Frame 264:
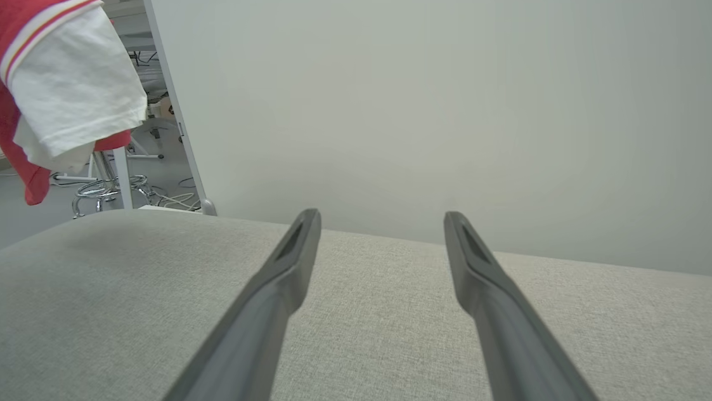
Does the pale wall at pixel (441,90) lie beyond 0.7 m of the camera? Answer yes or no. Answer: No.
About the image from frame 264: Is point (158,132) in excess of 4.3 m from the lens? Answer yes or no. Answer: No.
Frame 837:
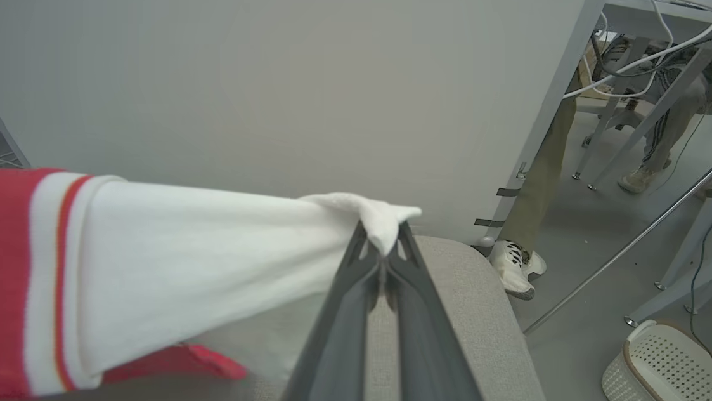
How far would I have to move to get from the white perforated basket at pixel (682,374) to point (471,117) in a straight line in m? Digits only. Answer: 0.783
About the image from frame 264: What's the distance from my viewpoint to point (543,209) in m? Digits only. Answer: 0.506
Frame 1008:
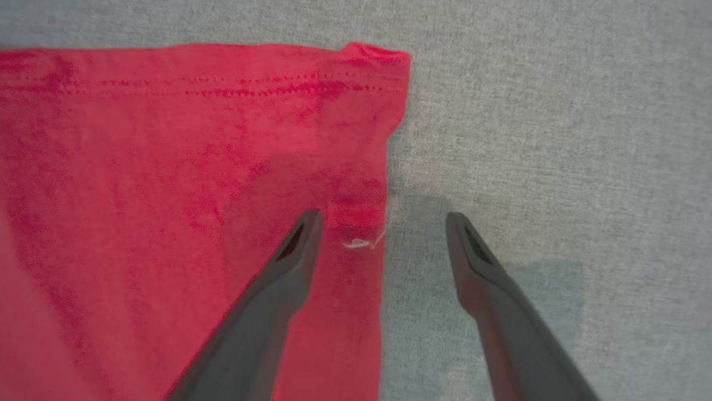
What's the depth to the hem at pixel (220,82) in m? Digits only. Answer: 0.119
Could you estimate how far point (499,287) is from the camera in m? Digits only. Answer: 0.074
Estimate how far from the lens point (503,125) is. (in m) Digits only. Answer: 0.121
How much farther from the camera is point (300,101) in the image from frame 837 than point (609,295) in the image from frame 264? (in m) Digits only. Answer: 0.293
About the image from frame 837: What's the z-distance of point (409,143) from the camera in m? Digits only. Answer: 0.610
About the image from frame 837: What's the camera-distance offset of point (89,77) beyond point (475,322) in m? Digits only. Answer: 0.185
